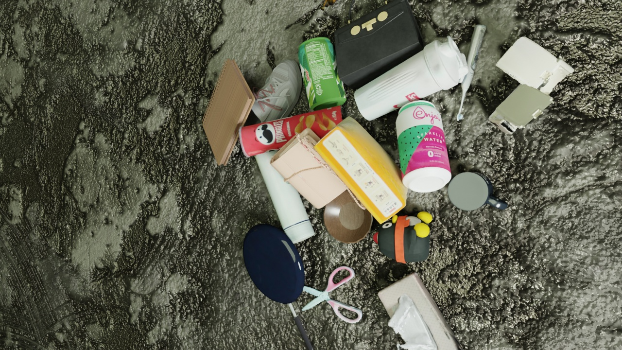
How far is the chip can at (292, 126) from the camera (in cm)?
99.3
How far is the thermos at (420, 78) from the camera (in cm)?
89.3
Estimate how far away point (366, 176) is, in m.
0.84
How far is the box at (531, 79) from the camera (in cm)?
73.9
